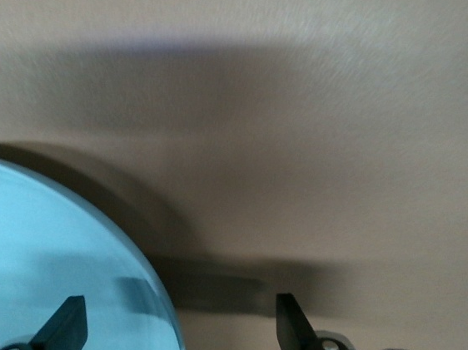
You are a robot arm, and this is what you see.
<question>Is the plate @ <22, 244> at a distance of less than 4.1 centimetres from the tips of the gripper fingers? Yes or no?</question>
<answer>no</answer>
